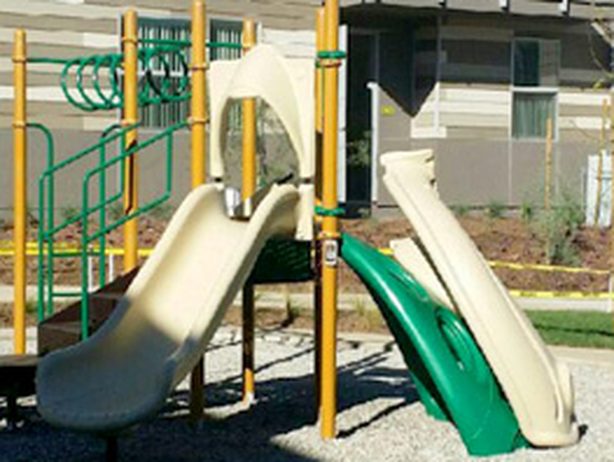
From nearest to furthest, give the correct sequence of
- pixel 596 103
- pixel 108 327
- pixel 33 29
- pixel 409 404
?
pixel 108 327
pixel 409 404
pixel 33 29
pixel 596 103

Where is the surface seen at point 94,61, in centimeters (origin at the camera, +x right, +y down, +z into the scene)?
(-173, -138, 1330)

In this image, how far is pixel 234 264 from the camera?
33.0ft

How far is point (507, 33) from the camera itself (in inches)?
1103

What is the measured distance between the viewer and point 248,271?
10.3 meters

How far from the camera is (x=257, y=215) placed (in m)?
10.4

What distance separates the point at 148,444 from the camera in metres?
10.8

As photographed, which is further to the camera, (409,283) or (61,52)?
(61,52)

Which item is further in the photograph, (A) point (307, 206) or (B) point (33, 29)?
(B) point (33, 29)

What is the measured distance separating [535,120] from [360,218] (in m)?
4.36

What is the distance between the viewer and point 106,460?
996 cm

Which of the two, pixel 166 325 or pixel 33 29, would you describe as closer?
pixel 166 325

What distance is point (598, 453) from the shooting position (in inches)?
419

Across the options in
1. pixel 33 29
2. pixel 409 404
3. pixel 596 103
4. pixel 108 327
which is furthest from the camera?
pixel 596 103

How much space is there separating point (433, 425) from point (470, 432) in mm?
1133

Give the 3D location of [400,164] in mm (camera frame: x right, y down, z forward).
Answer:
(644, -458, 11222)

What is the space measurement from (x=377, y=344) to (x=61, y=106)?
9.75 metres

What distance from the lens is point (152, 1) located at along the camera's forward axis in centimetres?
2480

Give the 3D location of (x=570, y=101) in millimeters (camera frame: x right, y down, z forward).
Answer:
(4687, -2302, 28883)

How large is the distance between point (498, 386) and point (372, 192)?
640 inches

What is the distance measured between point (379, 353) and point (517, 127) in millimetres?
13547

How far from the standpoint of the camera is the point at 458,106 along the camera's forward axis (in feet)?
90.4

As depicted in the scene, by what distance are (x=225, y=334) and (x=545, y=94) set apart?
13.4m
